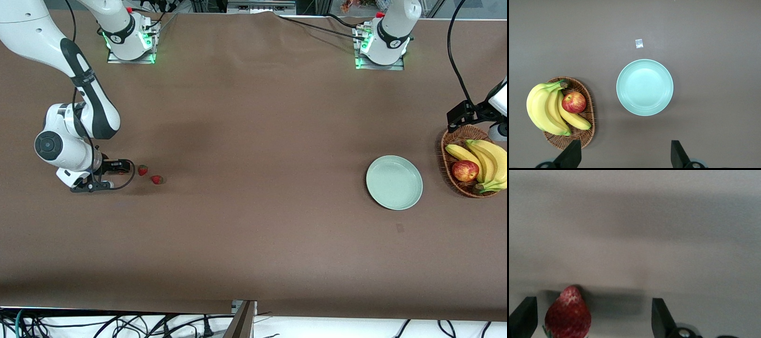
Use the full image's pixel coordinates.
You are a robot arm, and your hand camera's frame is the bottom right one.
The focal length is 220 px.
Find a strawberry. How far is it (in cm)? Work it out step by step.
Position in the image: (568, 318)
Endpoints: (544, 331), (588, 307)
Size in the image = sqrt((588 - 544)^2 + (331 - 307)^2) = 50 px
Real size ≈ 3.1 cm
Depth = focal length * real size / size in the image = 220 * 3.1 / 50 = 13.6 cm
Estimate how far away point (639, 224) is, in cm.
14.2
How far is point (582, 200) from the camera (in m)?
0.139
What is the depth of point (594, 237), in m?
0.145
